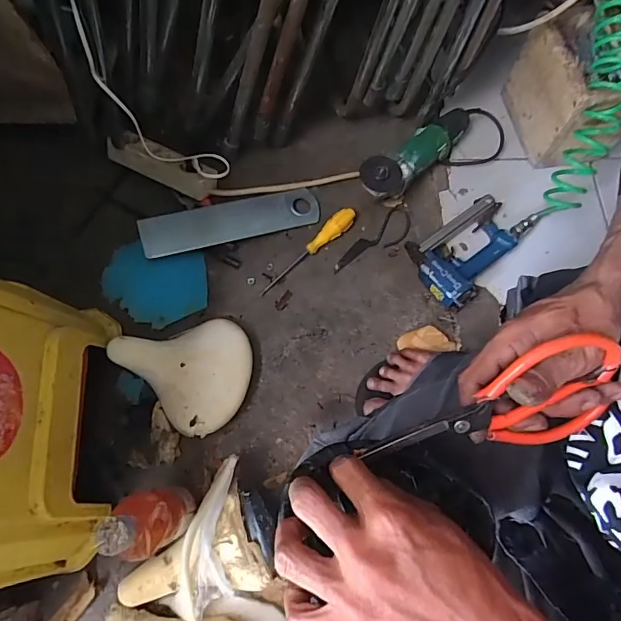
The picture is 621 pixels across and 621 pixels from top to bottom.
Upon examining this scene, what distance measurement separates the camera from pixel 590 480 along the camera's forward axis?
37.5cm

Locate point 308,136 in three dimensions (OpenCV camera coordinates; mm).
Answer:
(-3, -339, 872)

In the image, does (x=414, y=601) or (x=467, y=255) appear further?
(x=467, y=255)

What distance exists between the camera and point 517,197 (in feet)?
2.690

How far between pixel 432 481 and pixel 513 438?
0.078m

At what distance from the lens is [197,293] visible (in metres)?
0.744

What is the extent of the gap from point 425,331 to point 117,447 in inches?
19.99

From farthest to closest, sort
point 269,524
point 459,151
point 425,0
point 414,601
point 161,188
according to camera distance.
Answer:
point 459,151
point 161,188
point 425,0
point 269,524
point 414,601

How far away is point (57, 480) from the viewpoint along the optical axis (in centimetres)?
51.9

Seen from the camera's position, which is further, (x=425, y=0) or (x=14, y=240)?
(x=14, y=240)

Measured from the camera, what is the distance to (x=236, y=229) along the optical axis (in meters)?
0.771

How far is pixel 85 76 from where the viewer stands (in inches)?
26.69

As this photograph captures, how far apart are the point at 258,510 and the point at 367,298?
1.229 feet

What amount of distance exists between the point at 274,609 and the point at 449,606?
0.460 meters

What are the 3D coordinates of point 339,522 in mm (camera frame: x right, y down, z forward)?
(17, 119, 252)

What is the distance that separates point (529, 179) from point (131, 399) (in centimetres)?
80.2

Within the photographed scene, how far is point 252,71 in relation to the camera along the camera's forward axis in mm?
679

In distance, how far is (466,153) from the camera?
857mm

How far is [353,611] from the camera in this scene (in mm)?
239

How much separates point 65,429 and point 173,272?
295mm

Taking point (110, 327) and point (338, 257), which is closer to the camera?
point (110, 327)

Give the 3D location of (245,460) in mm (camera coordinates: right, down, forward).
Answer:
(-98, 226, 673)

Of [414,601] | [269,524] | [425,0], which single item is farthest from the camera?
[425,0]
